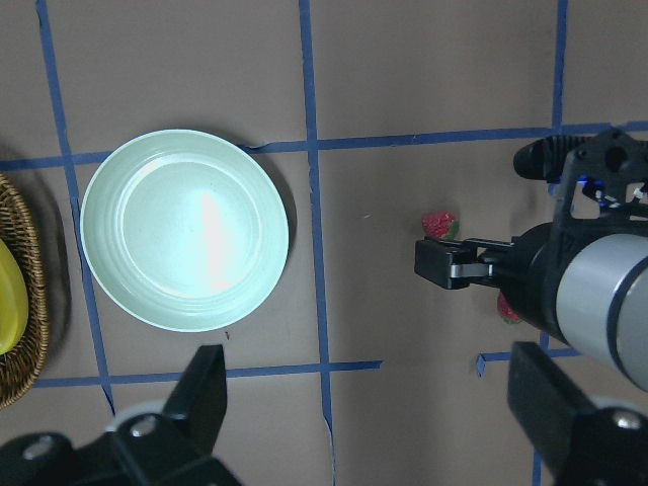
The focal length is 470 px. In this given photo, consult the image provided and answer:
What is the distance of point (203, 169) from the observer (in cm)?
45.6

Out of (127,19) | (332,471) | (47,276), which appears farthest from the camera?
(332,471)

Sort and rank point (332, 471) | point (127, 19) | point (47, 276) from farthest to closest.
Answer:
point (332, 471) → point (47, 276) → point (127, 19)

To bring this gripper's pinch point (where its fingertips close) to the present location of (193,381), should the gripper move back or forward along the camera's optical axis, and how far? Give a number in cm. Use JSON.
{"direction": "back", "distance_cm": 3.9}

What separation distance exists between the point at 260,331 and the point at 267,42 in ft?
0.943

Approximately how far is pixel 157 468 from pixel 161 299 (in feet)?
1.385

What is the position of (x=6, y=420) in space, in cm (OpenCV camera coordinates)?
(-36.0, 19.8, 52.0)

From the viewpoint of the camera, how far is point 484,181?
471 millimetres

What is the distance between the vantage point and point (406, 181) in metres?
0.469

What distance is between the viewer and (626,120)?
46.2 cm

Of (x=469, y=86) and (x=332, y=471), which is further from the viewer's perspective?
(x=332, y=471)

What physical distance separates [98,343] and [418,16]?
45.9 cm

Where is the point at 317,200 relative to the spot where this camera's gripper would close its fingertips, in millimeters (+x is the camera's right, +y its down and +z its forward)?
(-26, -79, 312)

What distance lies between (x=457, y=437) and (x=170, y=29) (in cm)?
51.7

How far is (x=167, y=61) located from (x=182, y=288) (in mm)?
220

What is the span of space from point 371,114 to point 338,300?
19.0cm

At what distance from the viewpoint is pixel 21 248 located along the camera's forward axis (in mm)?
461

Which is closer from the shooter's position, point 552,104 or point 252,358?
point 552,104

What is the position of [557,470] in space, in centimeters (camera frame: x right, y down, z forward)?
(5.4, 5.5, 11.4)

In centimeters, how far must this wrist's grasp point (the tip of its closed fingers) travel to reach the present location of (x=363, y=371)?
37.0

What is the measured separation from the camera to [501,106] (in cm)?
45.5

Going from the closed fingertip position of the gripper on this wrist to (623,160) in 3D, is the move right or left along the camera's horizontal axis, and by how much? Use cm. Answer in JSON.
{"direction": "right", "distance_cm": 15.1}

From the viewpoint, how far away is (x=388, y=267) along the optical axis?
48.9 centimetres

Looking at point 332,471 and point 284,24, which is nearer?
point 284,24

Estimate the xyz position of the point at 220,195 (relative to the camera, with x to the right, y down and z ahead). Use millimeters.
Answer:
(-109, -44, 463)

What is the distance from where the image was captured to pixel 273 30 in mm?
436

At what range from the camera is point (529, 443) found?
1.765 feet
